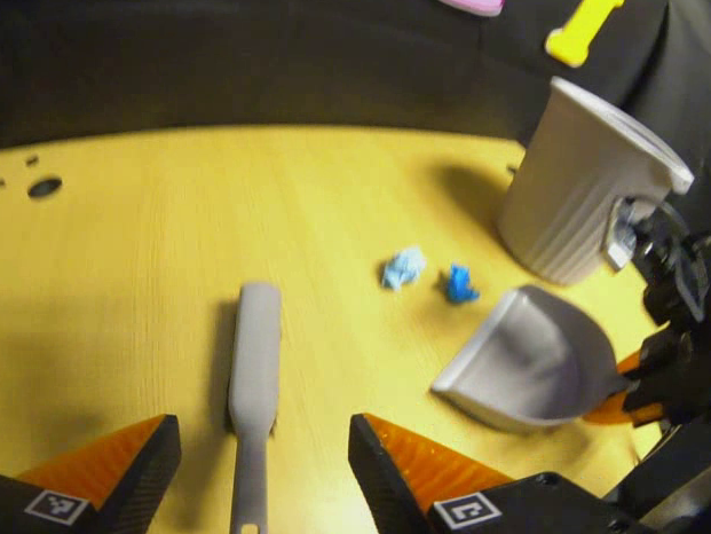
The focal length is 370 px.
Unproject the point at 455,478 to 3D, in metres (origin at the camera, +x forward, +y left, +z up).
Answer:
(0.095, -0.036, -0.074)

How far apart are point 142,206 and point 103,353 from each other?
0.703 ft

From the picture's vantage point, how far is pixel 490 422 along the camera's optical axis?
31.5 cm

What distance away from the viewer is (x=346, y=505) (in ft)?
0.791

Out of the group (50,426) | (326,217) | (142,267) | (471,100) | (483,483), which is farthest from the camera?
(471,100)

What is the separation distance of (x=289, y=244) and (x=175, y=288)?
0.139 m

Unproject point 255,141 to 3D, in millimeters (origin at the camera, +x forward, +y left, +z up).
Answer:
(529, 149, 225)

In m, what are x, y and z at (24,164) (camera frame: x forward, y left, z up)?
(0.370, 0.498, 0.183)

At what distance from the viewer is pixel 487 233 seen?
532mm

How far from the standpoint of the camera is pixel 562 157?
38.2 cm

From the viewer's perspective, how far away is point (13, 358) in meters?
0.218

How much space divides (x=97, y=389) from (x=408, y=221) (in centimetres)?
42.6

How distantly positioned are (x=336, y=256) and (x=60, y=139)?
48.0cm

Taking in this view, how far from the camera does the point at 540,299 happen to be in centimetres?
43.1

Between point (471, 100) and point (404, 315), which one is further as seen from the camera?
point (471, 100)

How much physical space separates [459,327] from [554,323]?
0.146 m

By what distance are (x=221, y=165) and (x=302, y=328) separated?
0.953 ft

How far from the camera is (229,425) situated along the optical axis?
0.259m

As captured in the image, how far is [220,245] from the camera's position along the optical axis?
0.378 m

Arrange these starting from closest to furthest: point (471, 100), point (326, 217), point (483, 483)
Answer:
1. point (483, 483)
2. point (326, 217)
3. point (471, 100)

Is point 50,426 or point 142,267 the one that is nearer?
point 50,426

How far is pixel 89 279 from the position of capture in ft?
0.979
